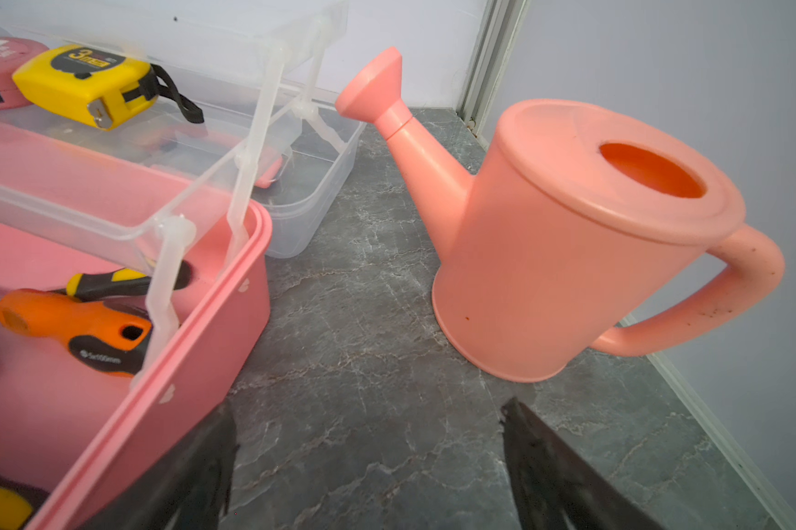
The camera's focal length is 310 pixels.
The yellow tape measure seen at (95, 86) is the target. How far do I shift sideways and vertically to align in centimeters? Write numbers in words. fifteen centimetres left / nine centimetres up
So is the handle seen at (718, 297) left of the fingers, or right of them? right
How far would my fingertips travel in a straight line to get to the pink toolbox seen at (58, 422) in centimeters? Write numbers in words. sixteen centimetres
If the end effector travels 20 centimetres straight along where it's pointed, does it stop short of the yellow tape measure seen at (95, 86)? no
